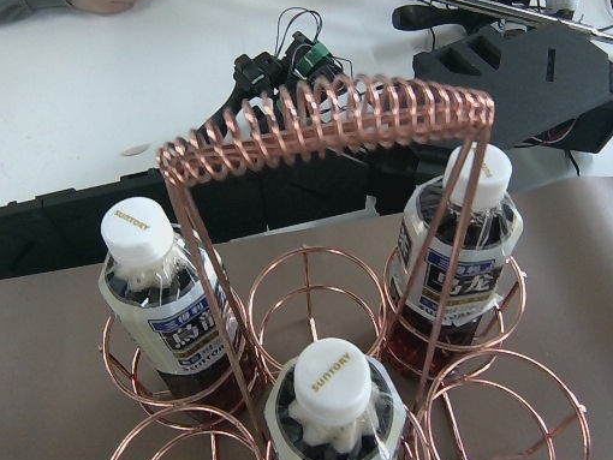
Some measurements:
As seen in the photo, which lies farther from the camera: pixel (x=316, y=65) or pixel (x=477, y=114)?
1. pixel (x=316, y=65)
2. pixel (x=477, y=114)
1. pixel (x=316, y=65)
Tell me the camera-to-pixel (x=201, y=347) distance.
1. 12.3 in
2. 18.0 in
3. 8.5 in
1. 12.3 in
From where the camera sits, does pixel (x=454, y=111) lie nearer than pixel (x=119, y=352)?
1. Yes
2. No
1. Yes
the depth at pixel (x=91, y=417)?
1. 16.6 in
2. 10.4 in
1. 16.6 in
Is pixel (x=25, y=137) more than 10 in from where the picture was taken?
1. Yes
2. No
1. Yes
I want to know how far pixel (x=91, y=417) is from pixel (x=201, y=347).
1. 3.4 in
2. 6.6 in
2. 6.6 in
